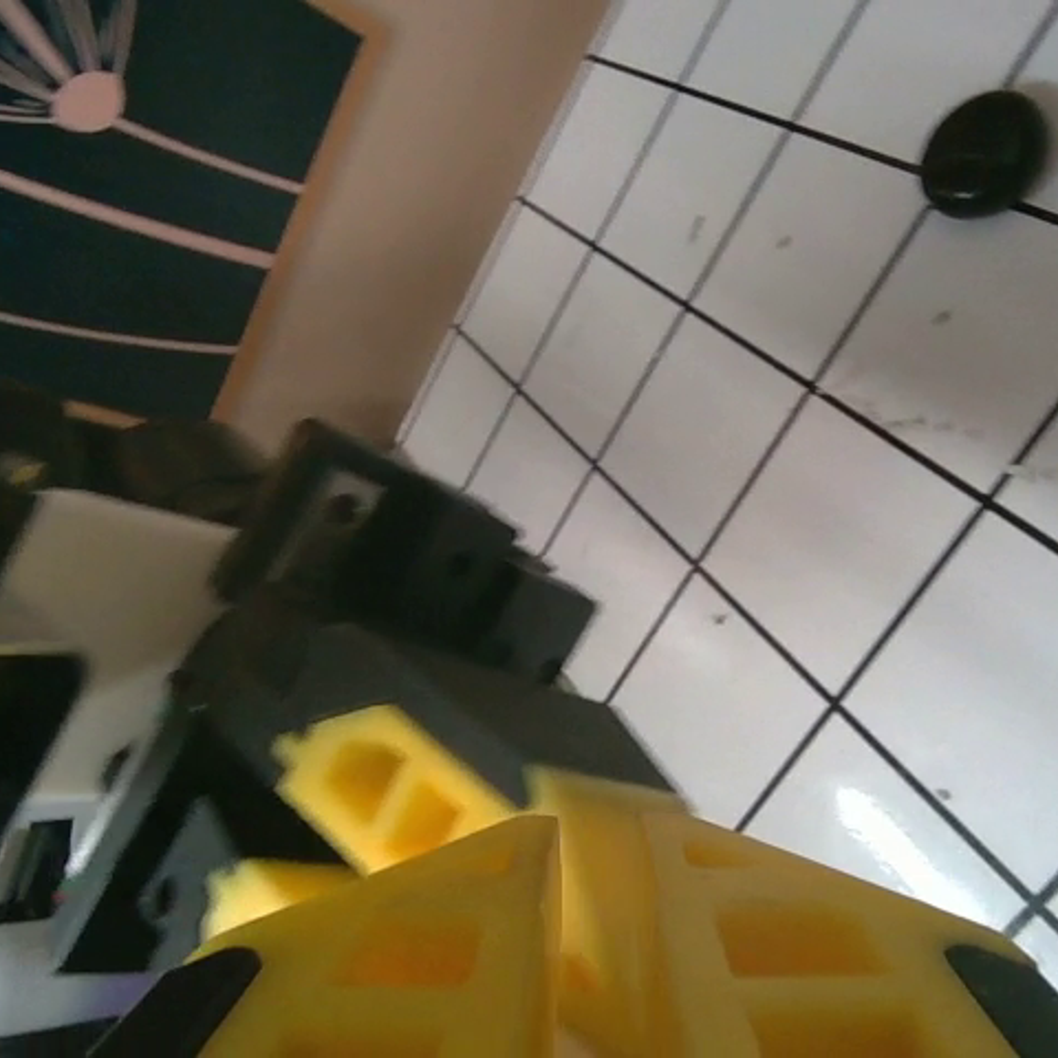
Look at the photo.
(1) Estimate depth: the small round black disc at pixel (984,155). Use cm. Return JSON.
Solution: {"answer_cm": 33.3}
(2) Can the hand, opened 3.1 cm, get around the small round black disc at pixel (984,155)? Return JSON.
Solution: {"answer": false}
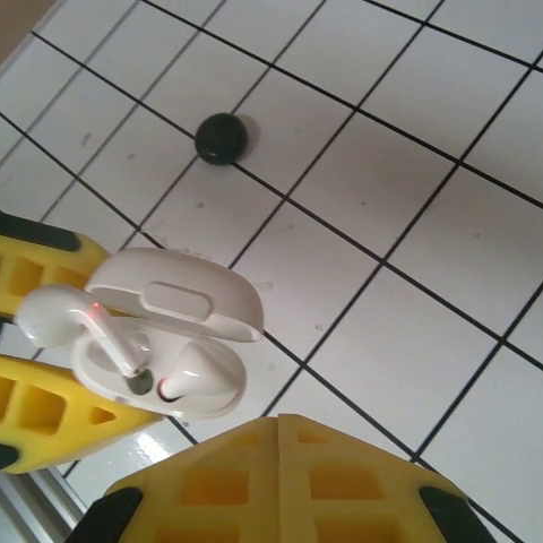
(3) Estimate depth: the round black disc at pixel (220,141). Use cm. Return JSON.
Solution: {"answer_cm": 39.4}
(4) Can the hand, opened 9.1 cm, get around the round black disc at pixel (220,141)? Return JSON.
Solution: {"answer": true}
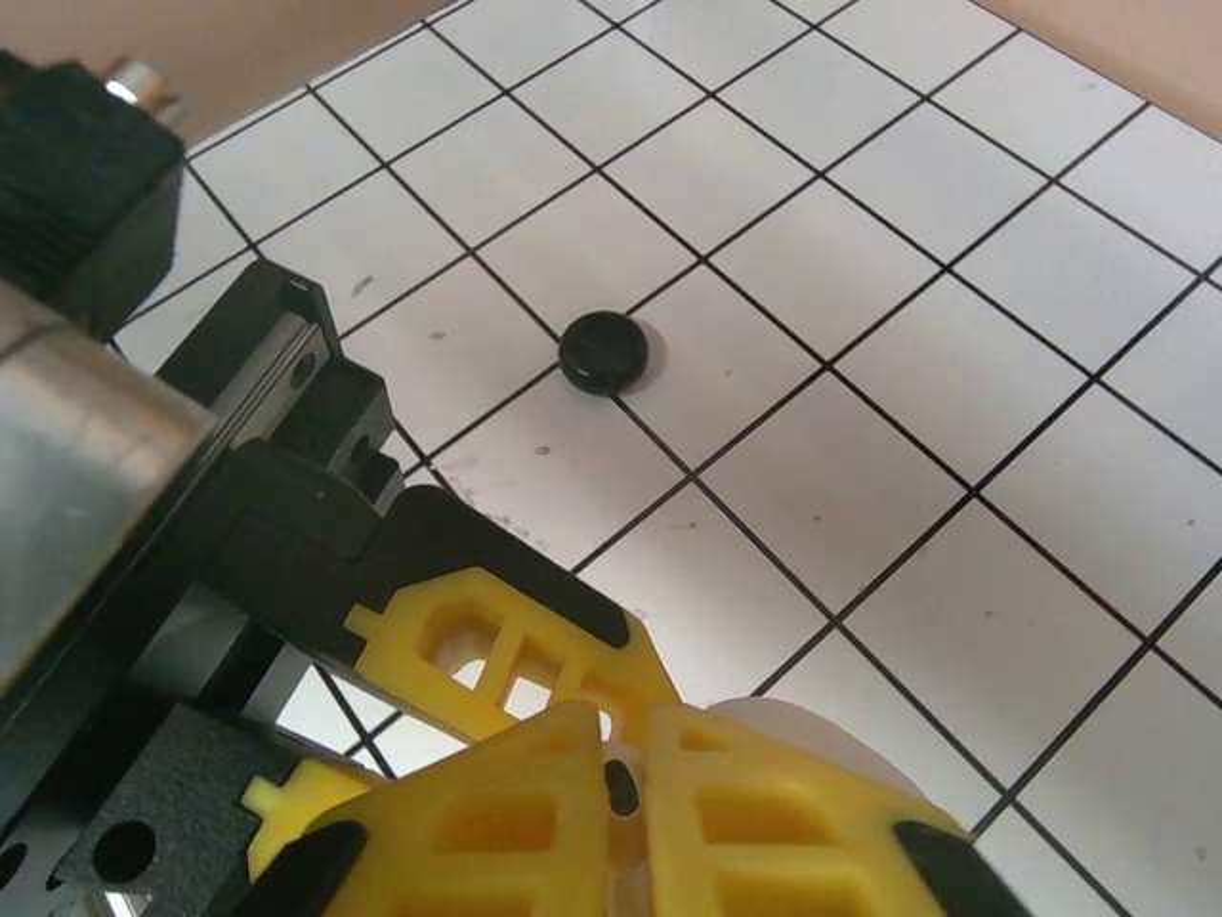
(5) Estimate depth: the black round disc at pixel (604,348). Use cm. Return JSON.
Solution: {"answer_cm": 40.4}
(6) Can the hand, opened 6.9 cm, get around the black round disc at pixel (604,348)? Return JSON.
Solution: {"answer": true}
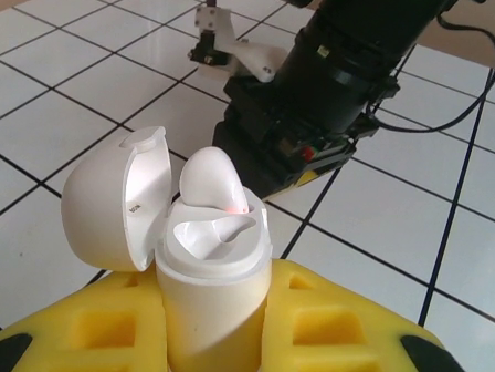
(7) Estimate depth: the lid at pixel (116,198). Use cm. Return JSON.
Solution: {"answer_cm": 7.0}
